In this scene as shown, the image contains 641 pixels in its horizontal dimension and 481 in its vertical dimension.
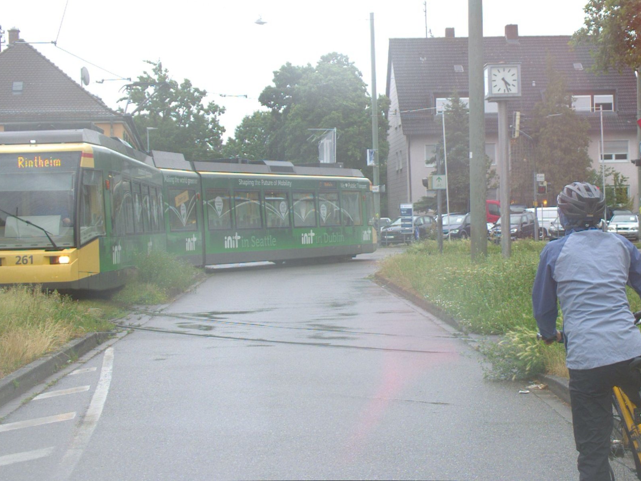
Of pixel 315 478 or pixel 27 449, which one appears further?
pixel 27 449

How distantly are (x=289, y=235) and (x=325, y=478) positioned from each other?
35.7 meters

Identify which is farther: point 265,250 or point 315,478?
point 265,250

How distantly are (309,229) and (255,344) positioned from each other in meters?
28.3

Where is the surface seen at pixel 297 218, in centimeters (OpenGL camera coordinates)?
(-73, 70, -4443)

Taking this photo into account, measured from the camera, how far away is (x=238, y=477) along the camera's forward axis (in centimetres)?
801

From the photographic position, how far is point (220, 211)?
133ft

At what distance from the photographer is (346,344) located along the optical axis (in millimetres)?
16148

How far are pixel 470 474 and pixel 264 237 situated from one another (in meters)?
34.6

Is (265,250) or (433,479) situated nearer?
(433,479)

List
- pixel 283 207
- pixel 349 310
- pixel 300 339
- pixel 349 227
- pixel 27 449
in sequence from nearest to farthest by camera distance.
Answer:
1. pixel 27 449
2. pixel 300 339
3. pixel 349 310
4. pixel 283 207
5. pixel 349 227

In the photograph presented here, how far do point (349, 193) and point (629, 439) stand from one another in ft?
135

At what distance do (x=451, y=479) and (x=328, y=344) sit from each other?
8002mm

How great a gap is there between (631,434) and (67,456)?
4.05 metres

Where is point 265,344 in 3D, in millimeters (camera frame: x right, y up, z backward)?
(-660, -1231, -16372)

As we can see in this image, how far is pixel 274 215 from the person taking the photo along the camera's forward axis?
1689 inches

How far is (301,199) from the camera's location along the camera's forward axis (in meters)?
44.5

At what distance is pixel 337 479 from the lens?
7.99 metres

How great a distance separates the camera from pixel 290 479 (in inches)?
310

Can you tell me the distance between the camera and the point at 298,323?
19.7 meters

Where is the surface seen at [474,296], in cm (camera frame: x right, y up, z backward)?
(224, -81, -1996)

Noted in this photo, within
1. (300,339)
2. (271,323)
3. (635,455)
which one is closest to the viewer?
(635,455)

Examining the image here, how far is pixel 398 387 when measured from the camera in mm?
11861
